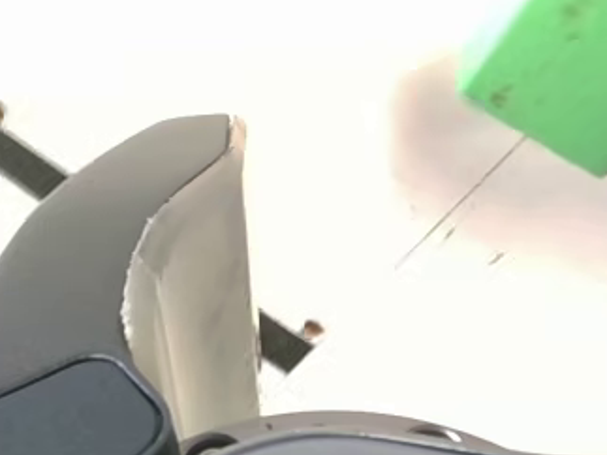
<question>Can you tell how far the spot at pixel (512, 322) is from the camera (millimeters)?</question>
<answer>245 millimeters</answer>
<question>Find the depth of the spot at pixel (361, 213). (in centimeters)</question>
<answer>23.7 centimeters</answer>
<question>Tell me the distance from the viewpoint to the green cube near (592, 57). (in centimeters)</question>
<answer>16.2 centimeters</answer>
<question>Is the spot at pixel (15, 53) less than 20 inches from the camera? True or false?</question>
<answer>true</answer>
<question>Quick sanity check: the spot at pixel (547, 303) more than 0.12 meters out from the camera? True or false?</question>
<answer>true</answer>
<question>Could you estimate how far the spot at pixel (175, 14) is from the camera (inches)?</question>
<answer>8.6 inches</answer>
